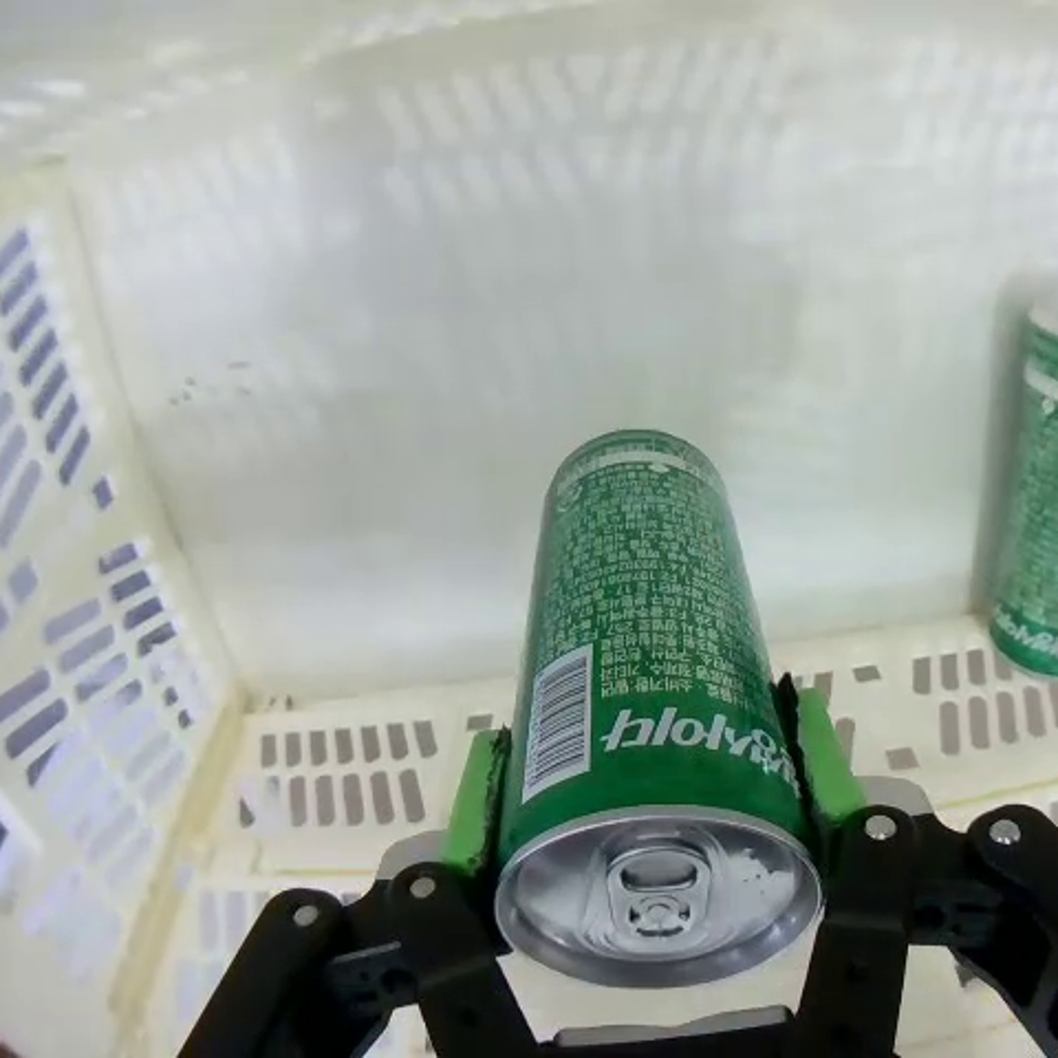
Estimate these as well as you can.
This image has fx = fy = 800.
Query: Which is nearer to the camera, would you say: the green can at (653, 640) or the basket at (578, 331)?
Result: The green can
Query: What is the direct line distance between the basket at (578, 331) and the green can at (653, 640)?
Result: Approximately 137 mm
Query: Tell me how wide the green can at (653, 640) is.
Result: Approximately 45 mm
